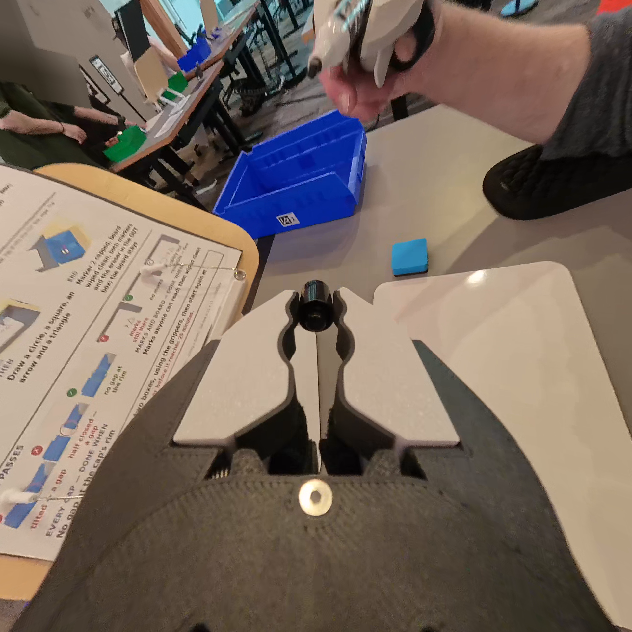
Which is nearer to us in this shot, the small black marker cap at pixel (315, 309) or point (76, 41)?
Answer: small black marker cap at pixel (315, 309)
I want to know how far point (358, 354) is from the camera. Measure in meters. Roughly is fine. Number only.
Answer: 0.1
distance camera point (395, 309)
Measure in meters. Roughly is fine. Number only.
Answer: 0.4
